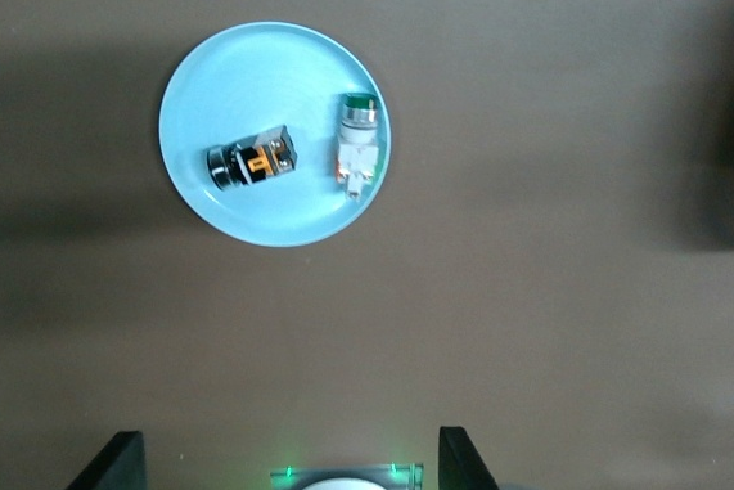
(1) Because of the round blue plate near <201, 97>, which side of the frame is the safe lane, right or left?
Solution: right
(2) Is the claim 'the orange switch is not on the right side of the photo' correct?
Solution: yes
